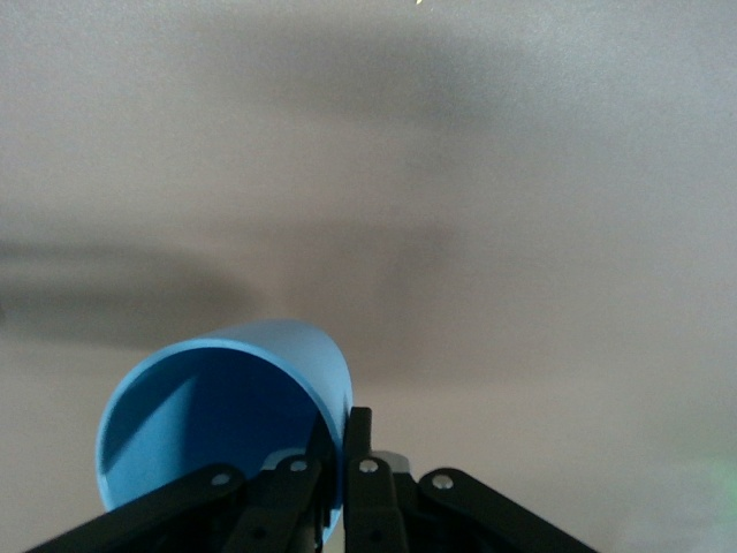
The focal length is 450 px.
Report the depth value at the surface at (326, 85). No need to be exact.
22 centimeters
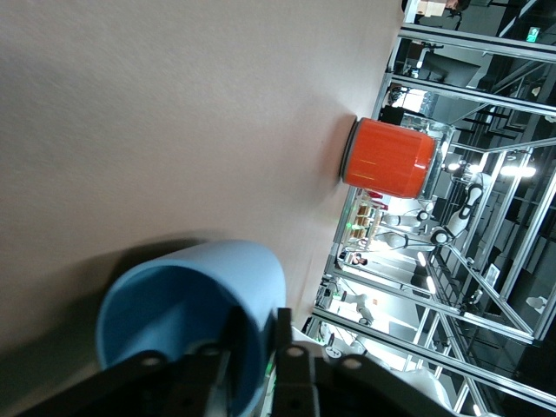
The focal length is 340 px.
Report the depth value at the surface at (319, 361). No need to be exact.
12 centimeters
